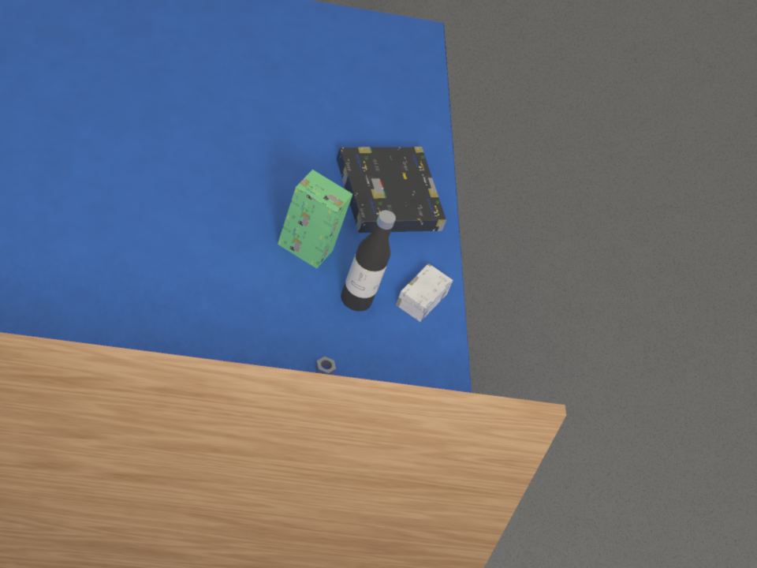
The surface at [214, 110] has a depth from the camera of 3.85 metres.
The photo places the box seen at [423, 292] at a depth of 3.62 metres.
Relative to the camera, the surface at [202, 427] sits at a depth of 3.03 metres.
